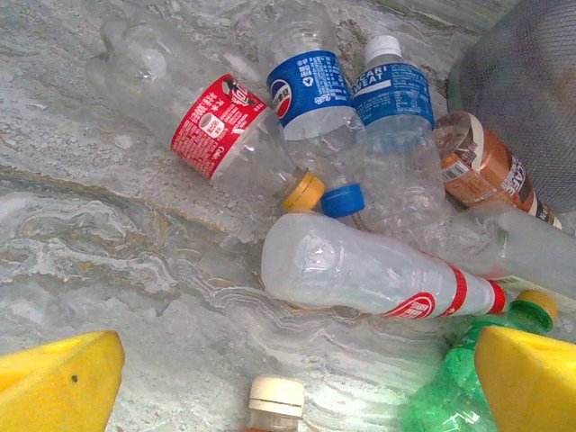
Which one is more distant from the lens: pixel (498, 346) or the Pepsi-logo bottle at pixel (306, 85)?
the Pepsi-logo bottle at pixel (306, 85)
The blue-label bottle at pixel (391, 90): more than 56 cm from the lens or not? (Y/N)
N
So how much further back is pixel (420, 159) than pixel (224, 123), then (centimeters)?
5.1 cm
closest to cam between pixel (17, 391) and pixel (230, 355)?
pixel (17, 391)
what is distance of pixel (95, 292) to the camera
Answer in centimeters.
20.5 cm
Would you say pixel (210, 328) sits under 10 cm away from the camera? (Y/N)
N
